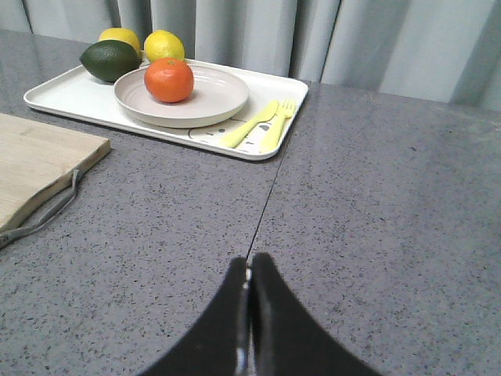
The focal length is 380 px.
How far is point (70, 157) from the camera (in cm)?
43.2
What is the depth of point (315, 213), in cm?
41.2
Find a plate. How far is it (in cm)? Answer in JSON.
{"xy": [220, 94], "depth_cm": 63.1}
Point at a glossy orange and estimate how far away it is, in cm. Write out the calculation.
Pixel: (169, 81)
Endpoints: (144, 79), (193, 79)
Span in pixels = 193 − 144 = 49 px
Physical span ≈ 7.1 cm
Distance from the camera = focal length × physical span / span in pixels = 380 × 7.1 / 49 = 55.1 cm
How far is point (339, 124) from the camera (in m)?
0.59
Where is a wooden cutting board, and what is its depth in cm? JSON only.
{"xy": [41, 154], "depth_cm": 43.3}
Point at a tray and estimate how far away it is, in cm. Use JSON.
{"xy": [73, 94], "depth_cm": 59.0}
